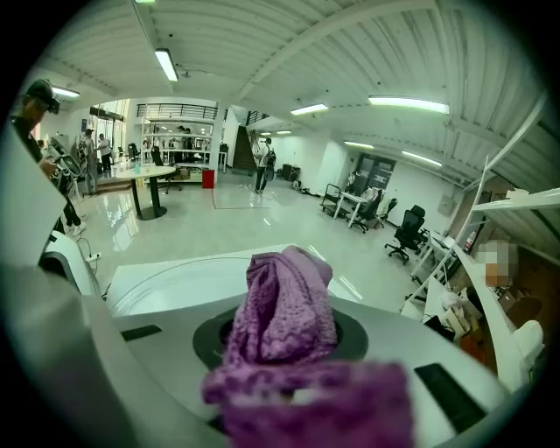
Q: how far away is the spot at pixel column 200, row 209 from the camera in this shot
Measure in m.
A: 2.336
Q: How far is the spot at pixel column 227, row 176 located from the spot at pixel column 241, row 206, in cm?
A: 235.0
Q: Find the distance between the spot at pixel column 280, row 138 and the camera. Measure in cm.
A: 589.4
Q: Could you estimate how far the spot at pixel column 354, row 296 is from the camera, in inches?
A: 55.2
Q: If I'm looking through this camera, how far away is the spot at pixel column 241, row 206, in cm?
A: 288.8
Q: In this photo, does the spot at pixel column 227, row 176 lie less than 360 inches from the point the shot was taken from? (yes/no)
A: Yes.
